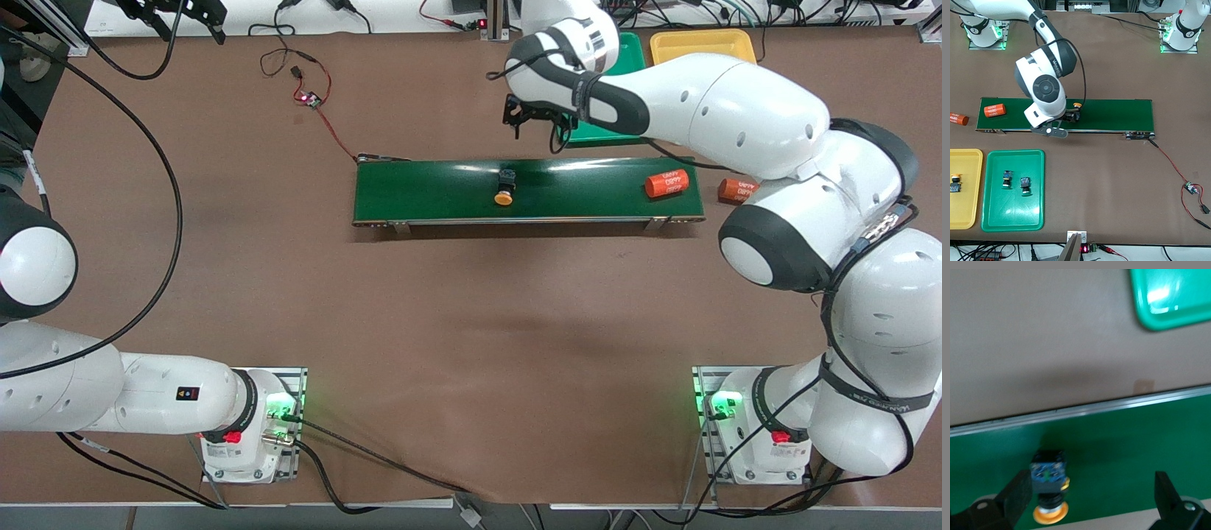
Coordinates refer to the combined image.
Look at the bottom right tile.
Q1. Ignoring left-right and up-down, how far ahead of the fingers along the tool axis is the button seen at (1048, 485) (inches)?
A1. approximately 2.6 in

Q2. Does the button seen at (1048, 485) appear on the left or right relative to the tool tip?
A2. left

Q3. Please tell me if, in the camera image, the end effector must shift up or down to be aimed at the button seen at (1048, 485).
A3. down

